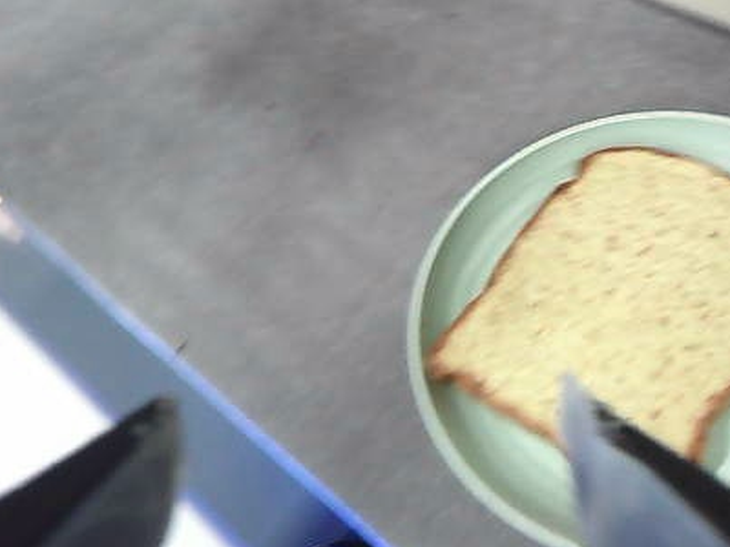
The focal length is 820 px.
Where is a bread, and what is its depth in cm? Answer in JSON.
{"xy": [645, 281], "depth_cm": 34.5}
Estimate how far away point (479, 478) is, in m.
0.336
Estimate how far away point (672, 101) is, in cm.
40.1
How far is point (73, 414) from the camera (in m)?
0.446
